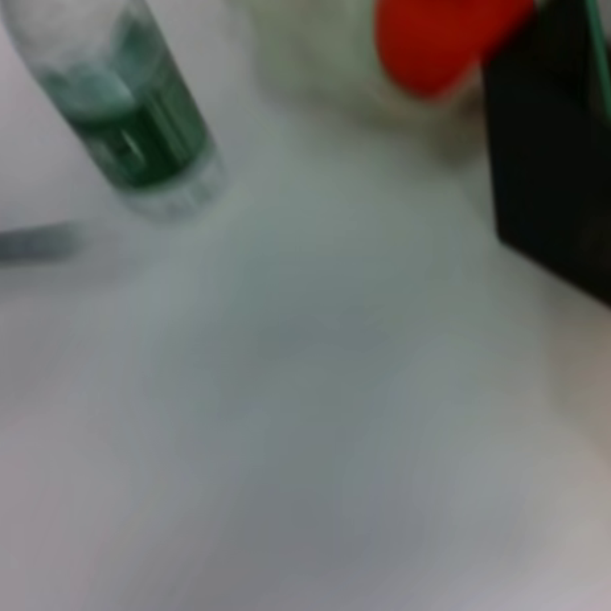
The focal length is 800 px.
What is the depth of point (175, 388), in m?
0.38
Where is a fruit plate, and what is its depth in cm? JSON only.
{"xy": [299, 31], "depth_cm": 45.9}
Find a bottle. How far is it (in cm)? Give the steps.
Position in the image: (127, 95)
Opposite edges: (58, 112), (170, 52)
Size in the image = √((170 - 58)² + (112 - 52)²) = 127 px
Physical size ≈ 5.7 cm
Distance from the camera = focal length × physical size / size in the image = 800 × 5.7 / 127 = 35.9 cm
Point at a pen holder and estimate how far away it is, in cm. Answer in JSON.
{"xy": [602, 150], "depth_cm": 28.2}
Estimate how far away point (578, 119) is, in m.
0.28
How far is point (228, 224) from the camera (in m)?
0.42
